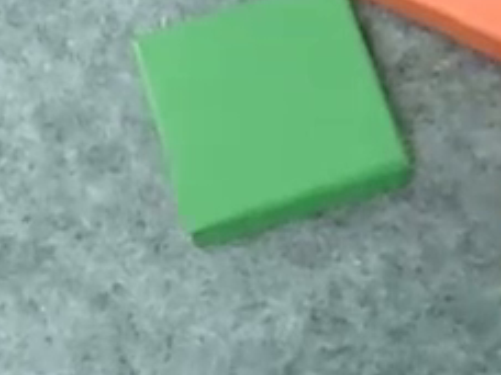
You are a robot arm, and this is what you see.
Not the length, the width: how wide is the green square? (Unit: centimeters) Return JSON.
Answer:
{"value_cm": 3.3}
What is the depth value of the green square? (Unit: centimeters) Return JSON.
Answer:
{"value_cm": 14.3}
